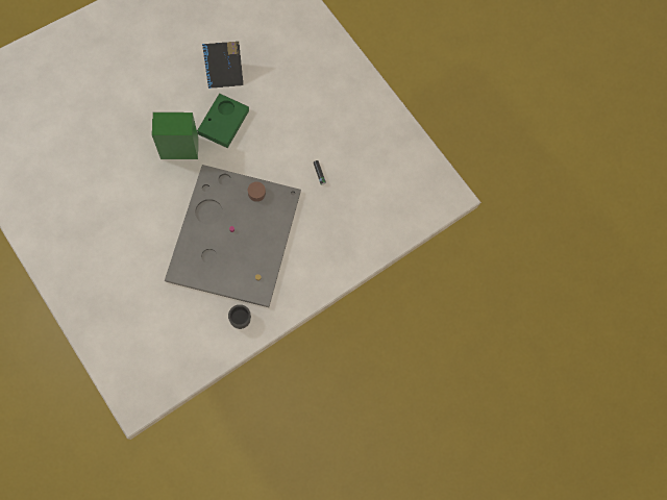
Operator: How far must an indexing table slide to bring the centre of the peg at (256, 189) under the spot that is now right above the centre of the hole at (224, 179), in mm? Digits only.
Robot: 61
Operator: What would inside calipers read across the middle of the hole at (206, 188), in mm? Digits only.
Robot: 14
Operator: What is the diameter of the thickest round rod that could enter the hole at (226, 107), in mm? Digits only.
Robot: 29
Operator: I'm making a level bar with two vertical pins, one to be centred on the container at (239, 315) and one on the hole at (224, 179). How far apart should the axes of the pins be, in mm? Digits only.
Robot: 242
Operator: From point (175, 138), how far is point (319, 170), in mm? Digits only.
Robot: 250
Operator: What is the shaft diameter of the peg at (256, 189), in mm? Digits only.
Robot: 30
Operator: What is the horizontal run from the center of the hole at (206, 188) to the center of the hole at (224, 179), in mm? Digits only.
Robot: 35
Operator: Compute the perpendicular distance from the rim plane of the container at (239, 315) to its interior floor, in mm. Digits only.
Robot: 22
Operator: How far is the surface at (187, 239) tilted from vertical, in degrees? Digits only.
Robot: 90
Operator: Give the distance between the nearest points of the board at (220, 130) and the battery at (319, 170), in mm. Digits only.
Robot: 146
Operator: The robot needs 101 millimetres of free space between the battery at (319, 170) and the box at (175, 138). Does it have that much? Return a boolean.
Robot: true
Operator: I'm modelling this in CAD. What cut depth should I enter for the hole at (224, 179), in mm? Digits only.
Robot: 7
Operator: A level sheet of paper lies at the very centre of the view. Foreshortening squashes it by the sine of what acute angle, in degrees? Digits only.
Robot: 72
